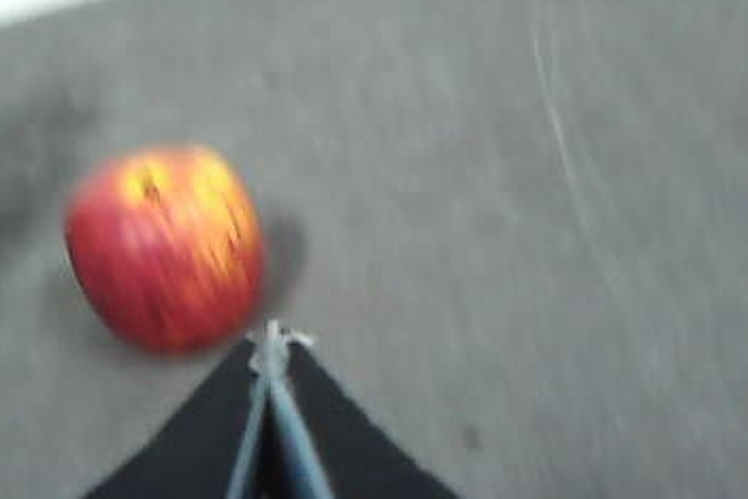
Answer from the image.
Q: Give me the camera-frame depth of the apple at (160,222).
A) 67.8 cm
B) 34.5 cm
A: B
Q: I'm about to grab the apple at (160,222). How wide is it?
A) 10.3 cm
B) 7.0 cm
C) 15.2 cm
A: B
